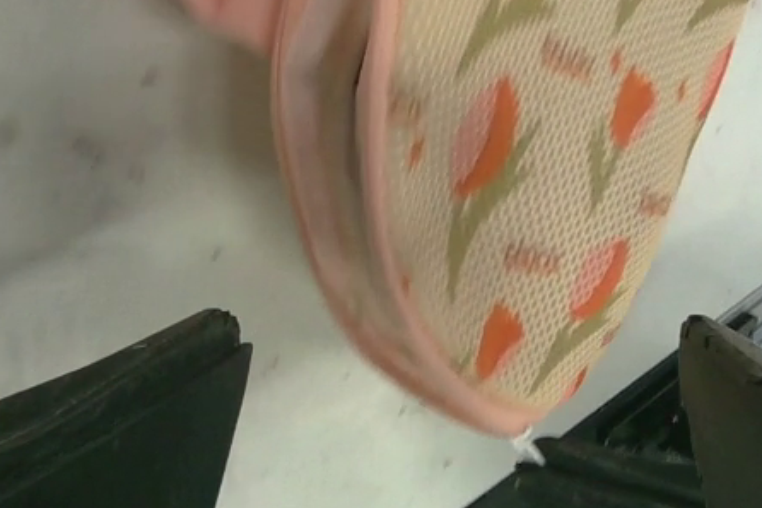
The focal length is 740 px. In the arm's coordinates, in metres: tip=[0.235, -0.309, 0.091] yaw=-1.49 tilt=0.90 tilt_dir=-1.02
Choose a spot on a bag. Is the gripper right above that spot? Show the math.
Bag: at (494, 19)
Going straight down, the gripper lands at: (394, 292)
Error right in the picture ≈ 0.037 m
Error up in the picture ≈ 0.051 m
Picture right, in the arm's axes = (cos(yaw), sin(yaw)) = (cos(-1.49), sin(-1.49)) = (0.081, -0.997)
Picture up, in the arm's axes = (-sin(yaw), cos(yaw)) = (0.997, 0.081)
Move = error right × picture right + error up × picture up = 0.037 × (0.081, -0.997) + 0.051 × (0.997, 0.081) = (0.054, -0.033) m
Goal = tip + move = (0.235, -0.309) + (0.054, -0.033) = (0.289, -0.342) m
Distance to move = √(0.054² + (-0.033)²) = 0.063 m
Lined up (within 0.02 m)? 0.063 ≥ 0.02, so no
